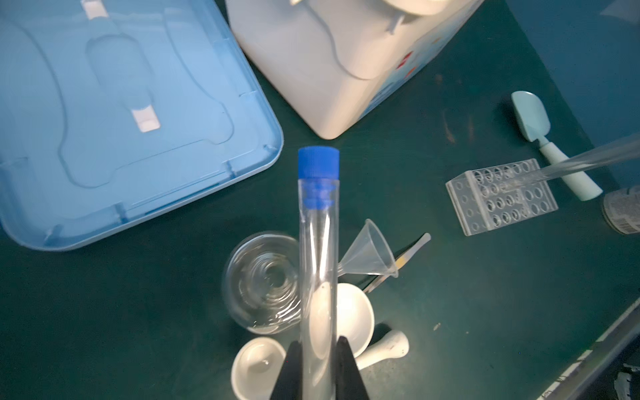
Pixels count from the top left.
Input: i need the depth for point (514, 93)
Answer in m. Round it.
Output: approximately 0.38 metres
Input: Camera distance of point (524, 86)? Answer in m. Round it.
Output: approximately 0.42 metres
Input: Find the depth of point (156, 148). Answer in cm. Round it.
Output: approximately 22 centimetres
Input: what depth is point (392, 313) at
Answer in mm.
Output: approximately 249 millimetres
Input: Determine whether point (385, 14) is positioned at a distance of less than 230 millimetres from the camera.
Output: yep
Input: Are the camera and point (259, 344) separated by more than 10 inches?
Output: nope
